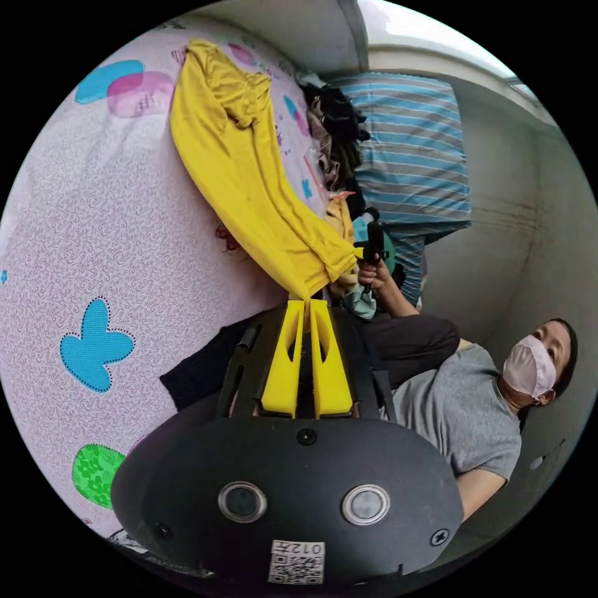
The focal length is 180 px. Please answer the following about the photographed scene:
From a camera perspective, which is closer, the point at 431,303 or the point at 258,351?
the point at 258,351

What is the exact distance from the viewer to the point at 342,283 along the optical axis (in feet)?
2.51

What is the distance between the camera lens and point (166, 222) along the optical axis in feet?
0.63

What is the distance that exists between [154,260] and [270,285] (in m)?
0.27

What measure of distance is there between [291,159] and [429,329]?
694 millimetres

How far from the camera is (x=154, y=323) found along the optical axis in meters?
0.19

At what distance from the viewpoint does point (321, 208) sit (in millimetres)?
757

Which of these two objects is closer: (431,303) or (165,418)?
(165,418)

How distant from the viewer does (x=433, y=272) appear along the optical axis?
1683 millimetres

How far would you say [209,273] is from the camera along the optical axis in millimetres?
271

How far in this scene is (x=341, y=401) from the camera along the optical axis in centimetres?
6.2

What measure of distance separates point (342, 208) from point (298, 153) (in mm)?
406

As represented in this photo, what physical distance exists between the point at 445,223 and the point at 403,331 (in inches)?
49.96

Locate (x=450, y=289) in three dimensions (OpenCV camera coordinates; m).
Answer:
(1.865, -0.172, 1.697)

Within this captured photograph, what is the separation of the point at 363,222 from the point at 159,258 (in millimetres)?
1107

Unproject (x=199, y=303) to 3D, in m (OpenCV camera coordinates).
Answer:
(-0.163, -0.001, 0.256)

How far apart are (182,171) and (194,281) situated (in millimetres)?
185

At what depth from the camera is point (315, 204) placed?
0.69 metres

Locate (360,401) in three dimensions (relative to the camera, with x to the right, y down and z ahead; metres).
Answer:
(0.024, 0.039, 0.061)

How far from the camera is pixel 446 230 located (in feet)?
3.44

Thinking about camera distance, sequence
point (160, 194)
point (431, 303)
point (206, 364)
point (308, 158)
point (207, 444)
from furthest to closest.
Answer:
point (431, 303)
point (308, 158)
point (206, 364)
point (160, 194)
point (207, 444)

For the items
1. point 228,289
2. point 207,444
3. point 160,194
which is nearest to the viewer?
point 207,444

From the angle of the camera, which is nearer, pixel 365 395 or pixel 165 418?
pixel 365 395
